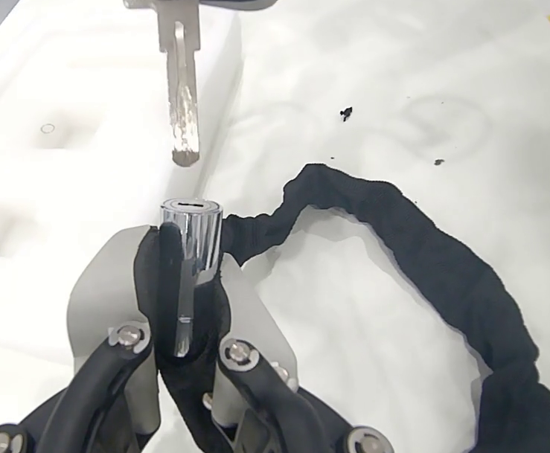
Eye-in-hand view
> How far is point (207, 133) from where the picture was taken, in inches?
10.1 inches
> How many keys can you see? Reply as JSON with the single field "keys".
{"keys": 1}
> Do you think the chrome cylinder located at (191, 229) or point (327, 294) is closer to the camera?
The chrome cylinder located at (191, 229)
> What's the depth of the silver key located at (181, 95) in this frame, in inches?
3.7 inches
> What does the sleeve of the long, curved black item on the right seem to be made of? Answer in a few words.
Black fabric
> Camera-to-point (412, 304) range, in inches?
8.0 inches
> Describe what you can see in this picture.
Your gripper is holding a shiny metal lock cylinder attached to a black fabric-covered loop on a white surface, with a silver key pointing towards it from the top of the view.
